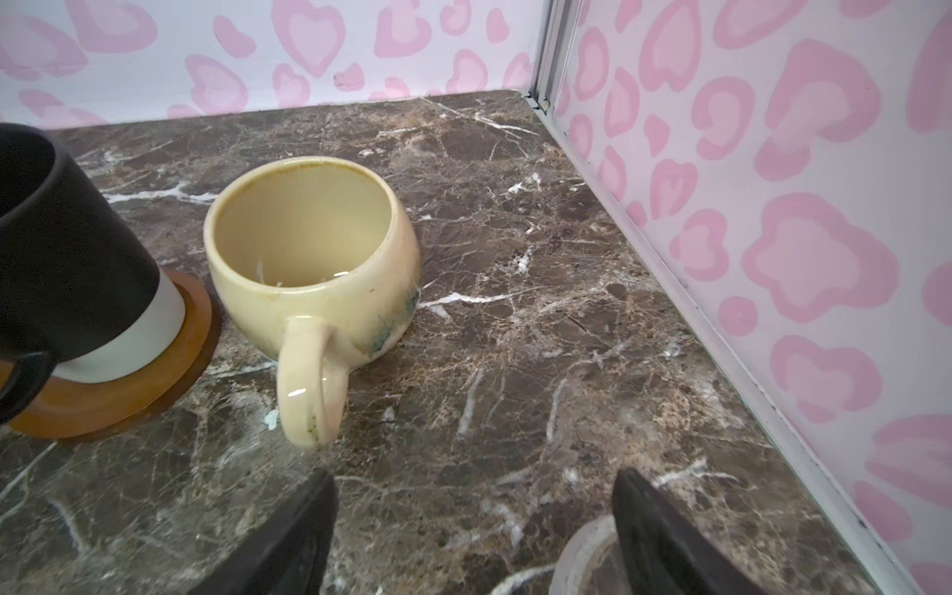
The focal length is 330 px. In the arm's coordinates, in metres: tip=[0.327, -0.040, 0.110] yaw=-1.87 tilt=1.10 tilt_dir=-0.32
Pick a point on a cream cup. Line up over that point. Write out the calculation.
Cream cup: pixel (309, 258)
Where the gripper would land: (462, 522)
Offset right in the picture ≈ -0.096 m
Offset up in the picture ≈ 0.126 m
Picture right, in the arm's axes = (cos(yaw), sin(yaw)) = (cos(-1.87), sin(-1.87)) = (-0.295, -0.956)
Picture up, in the arm's axes = (-sin(yaw), cos(yaw)) = (0.956, -0.295)
Move = offset right * picture right + offset up * picture up = -0.096 * (-0.295, -0.956) + 0.126 * (0.956, -0.295) = (0.149, 0.055) m
Target = tip + move = (0.327, -0.040) + (0.149, 0.055) = (0.476, 0.015) m
Distance to move = sqrt(0.149^2 + 0.055^2) = 0.159 m
Lined up before the move (within 0.02 m)? 0.159 >= 0.02, so no
